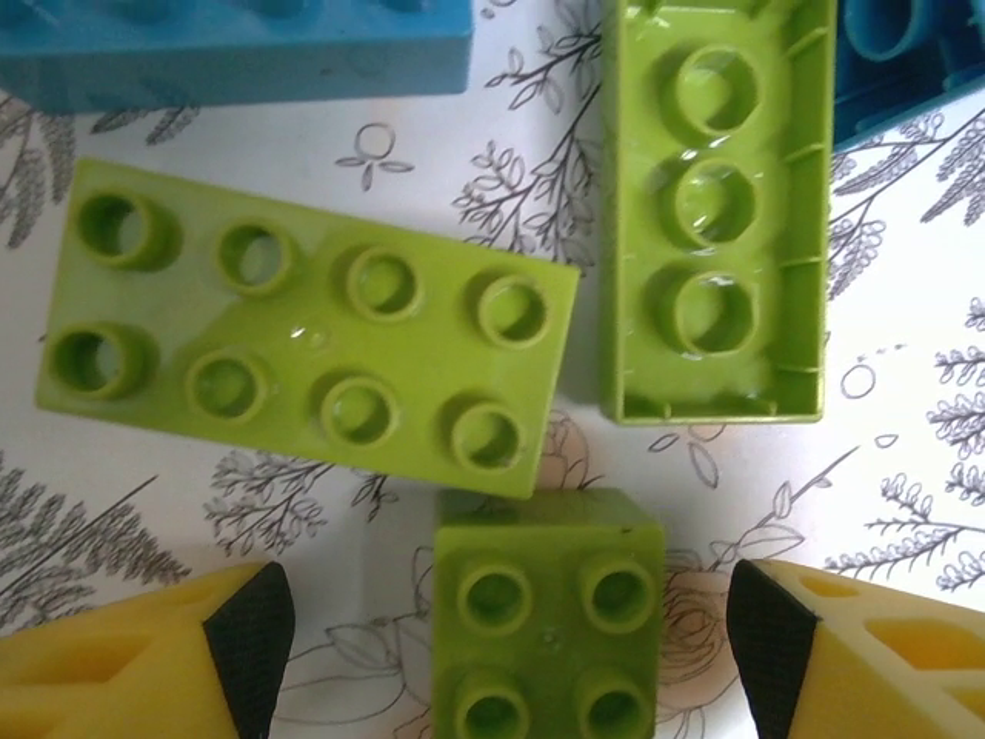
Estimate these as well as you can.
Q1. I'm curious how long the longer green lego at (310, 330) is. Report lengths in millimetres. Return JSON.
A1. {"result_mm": 62}

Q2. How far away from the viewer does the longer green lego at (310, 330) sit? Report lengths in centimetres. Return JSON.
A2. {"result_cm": 7.3}

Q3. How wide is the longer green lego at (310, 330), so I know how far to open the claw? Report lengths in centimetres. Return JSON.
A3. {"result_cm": 3.0}

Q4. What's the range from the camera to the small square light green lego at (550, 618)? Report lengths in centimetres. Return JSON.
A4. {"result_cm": 7.9}

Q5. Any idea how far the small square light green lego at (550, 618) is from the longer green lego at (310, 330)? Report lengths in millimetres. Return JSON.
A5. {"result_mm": 48}

